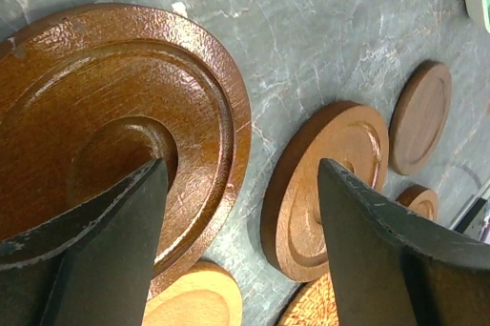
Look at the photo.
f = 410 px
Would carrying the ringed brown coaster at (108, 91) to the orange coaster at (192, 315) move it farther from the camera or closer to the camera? Farther
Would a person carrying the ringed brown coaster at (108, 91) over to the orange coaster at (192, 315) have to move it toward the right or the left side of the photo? Right
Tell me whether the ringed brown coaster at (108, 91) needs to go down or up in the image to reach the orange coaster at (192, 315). Down
